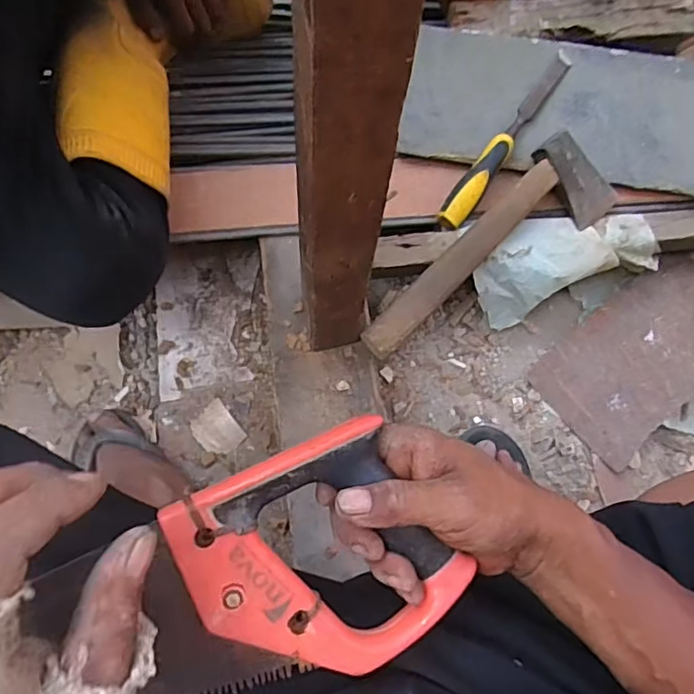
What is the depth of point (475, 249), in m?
0.651
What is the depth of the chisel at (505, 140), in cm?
68.7
